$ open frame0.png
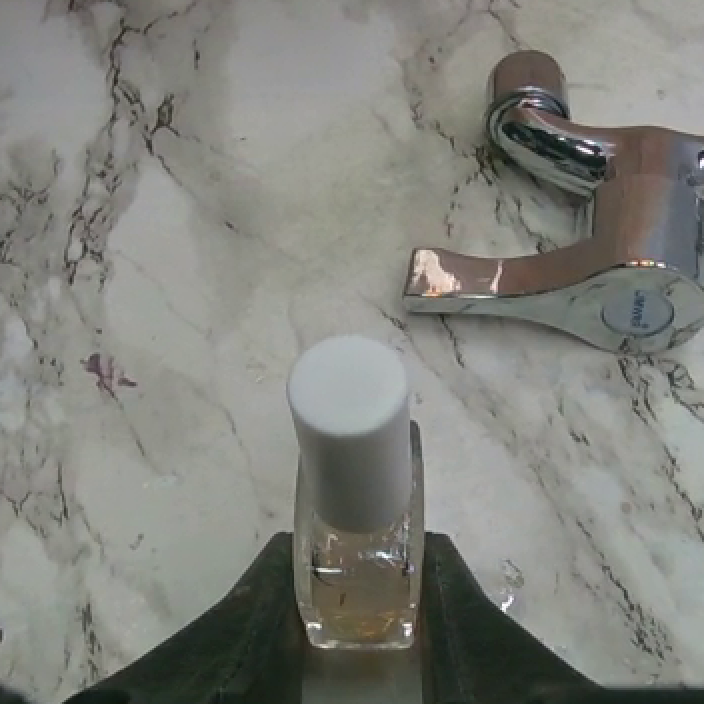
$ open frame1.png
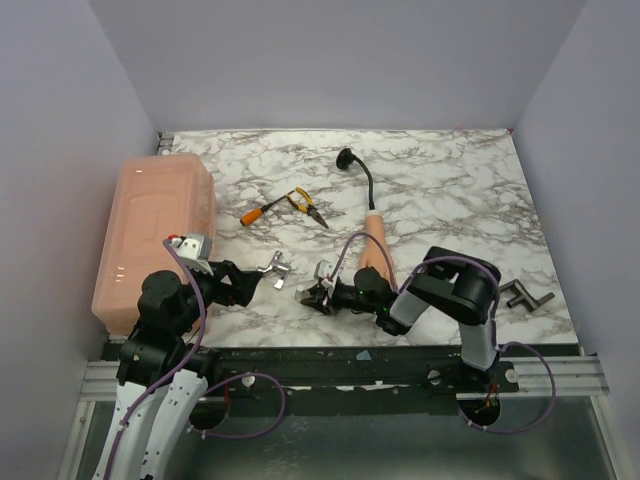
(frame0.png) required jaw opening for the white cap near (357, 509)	1.4 cm
